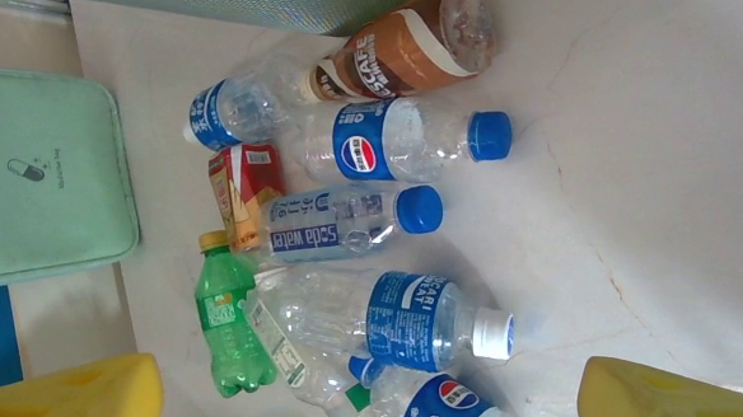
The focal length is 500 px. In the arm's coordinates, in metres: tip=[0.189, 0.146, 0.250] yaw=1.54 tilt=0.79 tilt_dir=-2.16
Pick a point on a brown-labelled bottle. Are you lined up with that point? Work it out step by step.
Brown-labelled bottle: pixel (405, 42)
Spot straight below the gripper: (653, 238)
Gap right in the image ≈ -0.125 m
Gap up in the image ≈ 0.113 m
Image right, in the arm's axes = (cos(yaw), sin(yaw)) = (cos(1.54), sin(1.54)) = (0.031, 1.000)
Image up, in the arm's axes = (-sin(yaw), cos(yaw)) = (-1.000, 0.031)
Move = gap right × image right + gap up × image up = -0.125 × (0.031, 1.000) + 0.113 × (-1.000, 0.031) = (-0.117, -0.121) m
New position = tip + move = (0.189, 0.146) + (-0.117, -0.121) = (0.072, 0.025) m
Length of the move = √((-0.117)² + (-0.121)²) = 0.168 m
Lined up (within 0.02 m)? 0.168 ≥ 0.02, so no
